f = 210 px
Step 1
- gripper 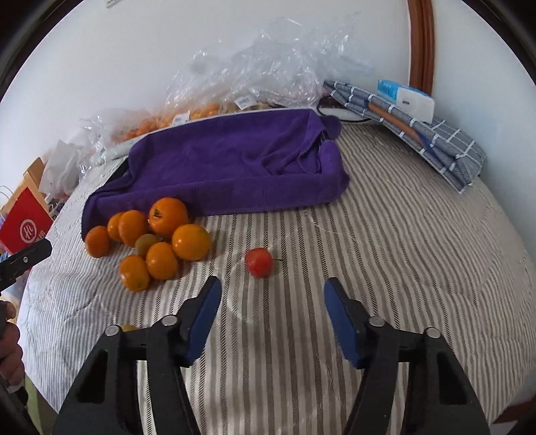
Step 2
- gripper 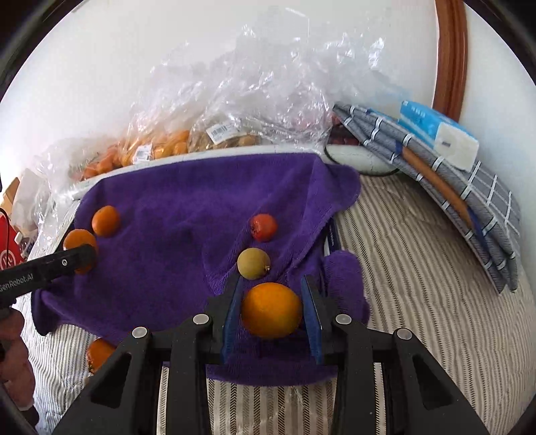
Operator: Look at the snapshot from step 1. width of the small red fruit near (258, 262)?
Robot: About 1.0 inches.
